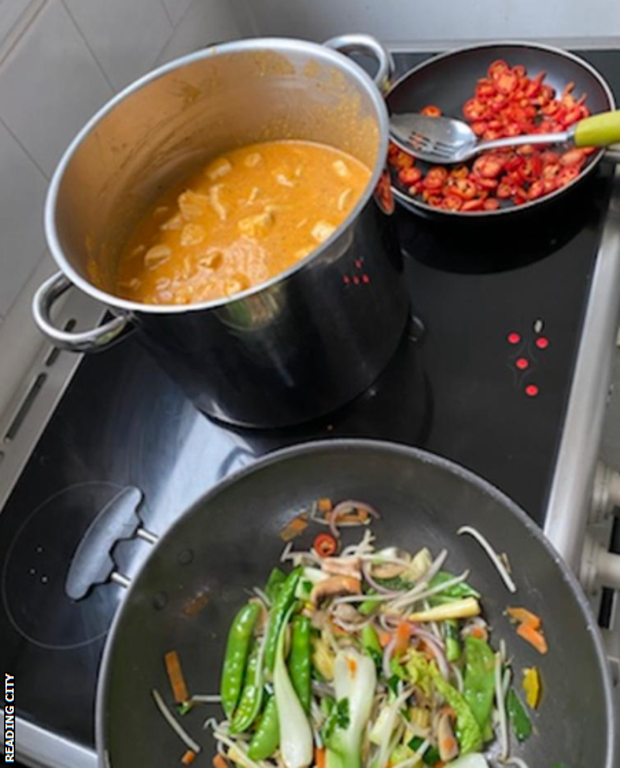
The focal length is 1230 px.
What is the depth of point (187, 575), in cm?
88.9
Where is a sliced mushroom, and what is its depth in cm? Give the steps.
Position in the image: (335, 589)
Edges: (310, 594), (361, 583)
Size in the image = sqrt((361 - 310)**2 + (594 - 583)**2) = 52 px
True size ~ 3.8 cm
Distance = focal length * true size / size in the image = 1230 * 3.8 / 52 = 89.9 cm
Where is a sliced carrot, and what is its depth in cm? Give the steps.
Position in the image: (176, 676)
Edges: (170, 650), (181, 702)
Size in the image = sqrt((181 - 170)**2 + (702 - 650)**2) = 53 px
True size ~ 3.8 cm
Distance = focal length * true size / size in the image = 1230 * 3.8 / 53 = 88.2 cm
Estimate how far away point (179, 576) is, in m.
0.884
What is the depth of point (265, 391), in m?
0.937
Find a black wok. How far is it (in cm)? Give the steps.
Position in the image: (410, 523)
Edges: (126, 597), (579, 593)
Size in the image = sqrt((579 - 126)**2 + (597 - 593)**2) = 453 px
True size ~ 32.2 cm
Distance = focal length * true size / size in the image = 1230 * 32.2 / 453 = 87.4 cm
